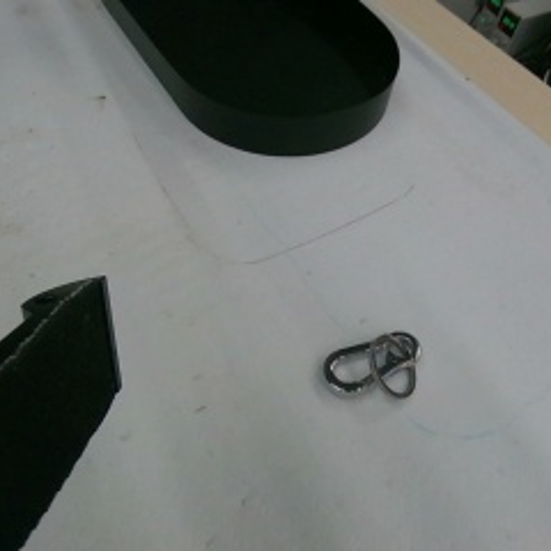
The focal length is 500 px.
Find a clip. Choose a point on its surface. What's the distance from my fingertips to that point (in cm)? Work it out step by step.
Where the fingertips would meet: at (337, 304), depth ≈ 11.2 cm
Clip: at (391, 352), depth ≈ 23.2 cm
Ahead = object depth − fingertip depth = 23.2 − 11.2 = 12.0 cm
Right of the fingertips ≈ 3.5 cm
Down from the fingertips ≈ 3.0 cm
Total distance = √(ahead² + right² + down²) = √(12.0² + 3.5² + 3.0²) = 12.9 cm
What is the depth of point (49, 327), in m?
0.07
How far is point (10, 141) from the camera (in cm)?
29.8
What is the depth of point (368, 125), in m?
0.32
